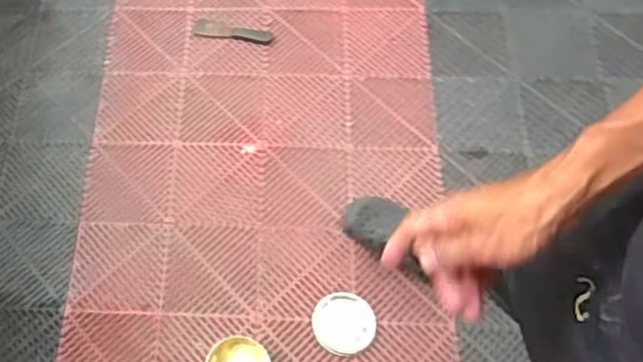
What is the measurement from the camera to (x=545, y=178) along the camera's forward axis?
540 mm

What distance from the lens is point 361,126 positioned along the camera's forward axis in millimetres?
1614

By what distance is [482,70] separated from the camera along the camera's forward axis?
1.712 meters

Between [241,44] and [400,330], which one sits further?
[241,44]

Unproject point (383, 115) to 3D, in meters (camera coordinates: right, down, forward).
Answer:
(0.144, -0.155, 1.633)

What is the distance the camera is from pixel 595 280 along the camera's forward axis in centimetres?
59.7

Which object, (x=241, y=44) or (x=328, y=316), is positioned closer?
(x=328, y=316)

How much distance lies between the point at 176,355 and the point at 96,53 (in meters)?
0.786

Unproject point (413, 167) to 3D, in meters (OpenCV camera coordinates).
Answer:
(0.206, -0.031, 1.580)

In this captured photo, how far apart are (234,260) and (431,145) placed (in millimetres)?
534

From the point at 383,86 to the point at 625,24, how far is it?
0.646m

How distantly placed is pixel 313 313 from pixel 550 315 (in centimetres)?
76.8

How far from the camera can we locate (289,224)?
1.495 m

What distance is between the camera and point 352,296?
1434mm

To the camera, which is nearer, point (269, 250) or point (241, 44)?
point (269, 250)

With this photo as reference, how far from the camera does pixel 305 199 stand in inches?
60.05

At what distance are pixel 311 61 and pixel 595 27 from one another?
72.2 centimetres

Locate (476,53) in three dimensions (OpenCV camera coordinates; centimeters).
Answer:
(38.0, -32.0, 173.3)

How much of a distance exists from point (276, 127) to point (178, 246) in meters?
0.365

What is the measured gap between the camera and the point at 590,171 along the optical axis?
52.0cm

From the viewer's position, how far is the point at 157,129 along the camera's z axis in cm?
155.9
